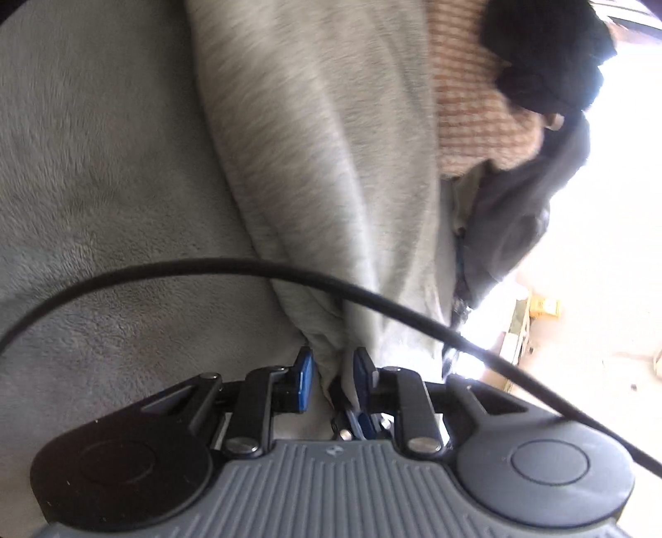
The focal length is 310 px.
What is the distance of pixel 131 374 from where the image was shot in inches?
3.75

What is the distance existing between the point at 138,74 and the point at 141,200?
0.152 feet

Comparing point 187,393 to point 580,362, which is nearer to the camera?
point 187,393

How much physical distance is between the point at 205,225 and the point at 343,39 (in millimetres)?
128

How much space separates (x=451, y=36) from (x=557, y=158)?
0.679 feet

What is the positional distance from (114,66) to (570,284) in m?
2.307

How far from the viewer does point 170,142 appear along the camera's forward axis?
92 mm

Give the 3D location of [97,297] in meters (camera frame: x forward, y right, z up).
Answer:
(0.082, -0.078, -0.005)

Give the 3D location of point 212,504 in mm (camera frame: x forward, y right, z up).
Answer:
(42, -21, -40)

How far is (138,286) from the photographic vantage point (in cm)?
9.4

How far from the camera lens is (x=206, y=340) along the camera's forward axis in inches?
4.79

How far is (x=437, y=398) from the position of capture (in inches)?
3.44

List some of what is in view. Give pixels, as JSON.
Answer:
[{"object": "black cable", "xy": [206, 265]}]

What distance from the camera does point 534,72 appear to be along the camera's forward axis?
0.613 ft

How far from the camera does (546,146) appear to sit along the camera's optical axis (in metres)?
0.287

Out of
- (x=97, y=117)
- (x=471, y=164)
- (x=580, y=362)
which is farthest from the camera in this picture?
(x=580, y=362)

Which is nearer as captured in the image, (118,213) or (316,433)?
(118,213)

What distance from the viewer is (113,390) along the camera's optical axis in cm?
9.0
